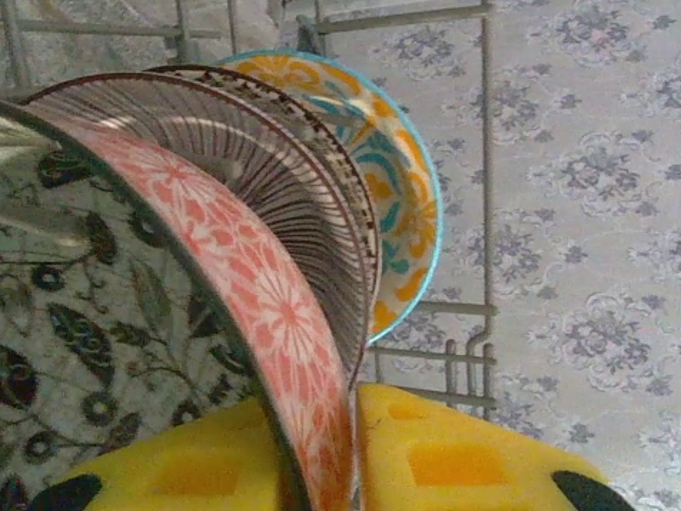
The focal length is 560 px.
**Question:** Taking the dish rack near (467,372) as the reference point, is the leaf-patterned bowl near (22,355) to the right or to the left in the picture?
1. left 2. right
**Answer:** 1

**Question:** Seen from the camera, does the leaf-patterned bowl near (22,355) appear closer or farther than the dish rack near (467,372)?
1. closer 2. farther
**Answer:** 1

